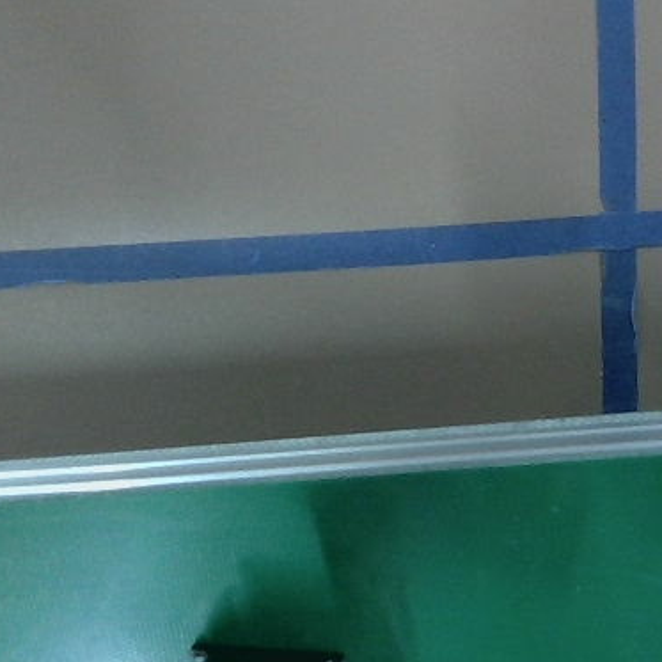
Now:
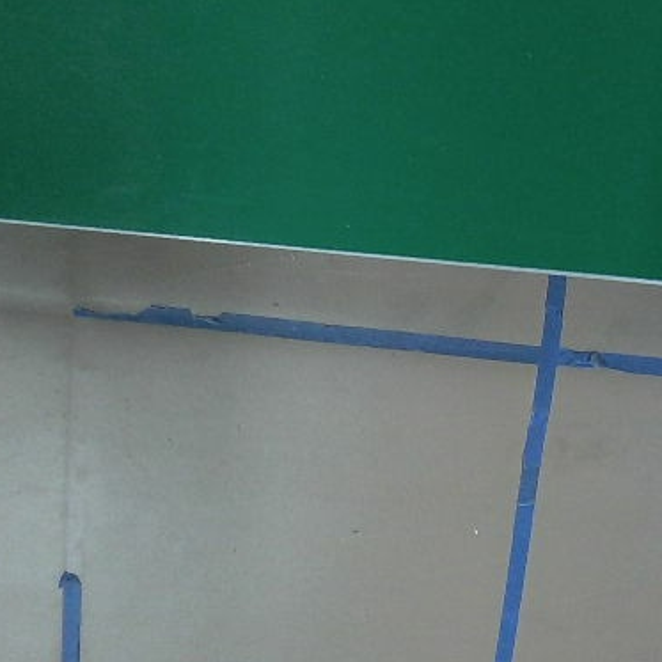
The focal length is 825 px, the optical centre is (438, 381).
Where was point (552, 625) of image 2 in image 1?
out of view
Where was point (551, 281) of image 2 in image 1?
out of view
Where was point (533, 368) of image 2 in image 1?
out of view
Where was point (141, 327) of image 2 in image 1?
out of view
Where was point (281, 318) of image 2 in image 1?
out of view
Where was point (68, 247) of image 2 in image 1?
out of view
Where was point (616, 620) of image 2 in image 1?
out of view
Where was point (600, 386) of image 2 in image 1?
out of view
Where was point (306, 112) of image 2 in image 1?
out of view
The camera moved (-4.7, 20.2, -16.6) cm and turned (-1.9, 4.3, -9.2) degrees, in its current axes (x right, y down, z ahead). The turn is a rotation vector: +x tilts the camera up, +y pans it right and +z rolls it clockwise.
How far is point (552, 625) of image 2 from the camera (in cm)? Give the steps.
Match in image 1: out of view, so can't triangulate
Depth ≈ 47.8 cm
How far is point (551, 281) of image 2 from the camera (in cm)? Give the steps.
Match in image 1: out of view, so can't triangulate
Depth ≈ 43.6 cm
